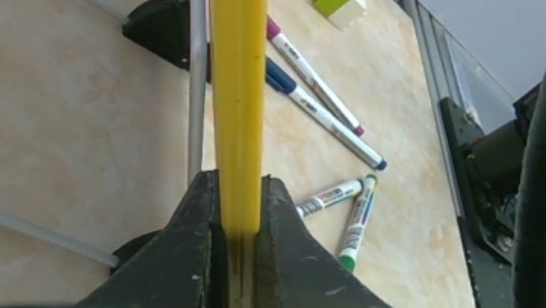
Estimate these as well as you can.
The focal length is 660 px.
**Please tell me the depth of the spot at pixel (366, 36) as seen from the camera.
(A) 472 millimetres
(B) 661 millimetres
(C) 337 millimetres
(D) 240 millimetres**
B

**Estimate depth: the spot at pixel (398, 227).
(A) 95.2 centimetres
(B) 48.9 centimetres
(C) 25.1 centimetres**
B

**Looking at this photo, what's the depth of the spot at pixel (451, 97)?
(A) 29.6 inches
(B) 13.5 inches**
A

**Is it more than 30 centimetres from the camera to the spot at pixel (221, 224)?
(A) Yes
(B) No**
B

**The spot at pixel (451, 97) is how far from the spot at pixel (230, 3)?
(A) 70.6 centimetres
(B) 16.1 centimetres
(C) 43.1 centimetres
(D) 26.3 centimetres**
A

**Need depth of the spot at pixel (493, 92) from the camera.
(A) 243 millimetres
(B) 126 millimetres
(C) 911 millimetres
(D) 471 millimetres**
C

